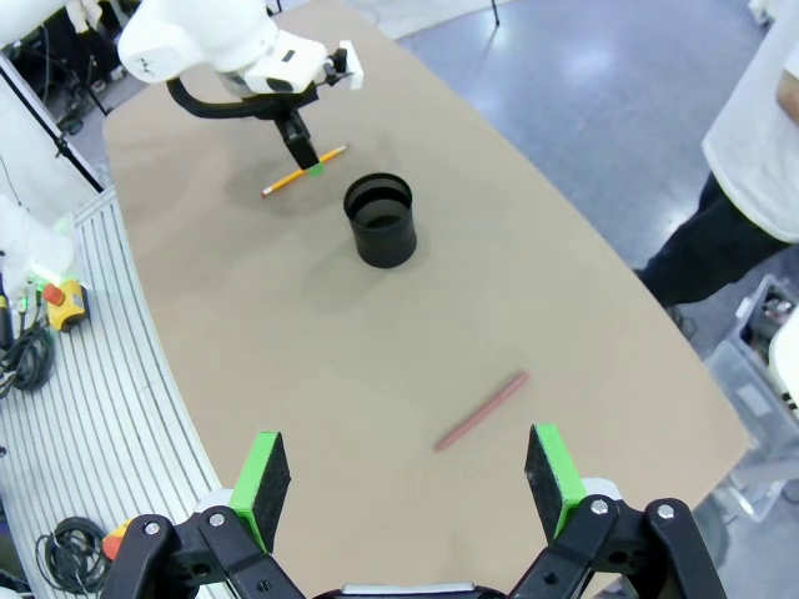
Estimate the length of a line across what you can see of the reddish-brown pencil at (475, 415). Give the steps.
Physical span ≈ 13.8 cm
Edges: (436, 449), (526, 374)
Apparent span = √((526 − 436)² + (449 − 374)²) = 117 px
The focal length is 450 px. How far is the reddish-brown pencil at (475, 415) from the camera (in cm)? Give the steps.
Distance = focal length × physical span / apparent span = 450 × 13.8 / 117 = 53.1 cm
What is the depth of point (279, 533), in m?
0.481
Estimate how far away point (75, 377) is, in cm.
72.5
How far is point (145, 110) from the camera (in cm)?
78.6
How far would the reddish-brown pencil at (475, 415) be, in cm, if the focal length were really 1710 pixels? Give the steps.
Distance = focal length × physical span / apparent span = 1710 × 13.8 / 117 = 201.7 cm
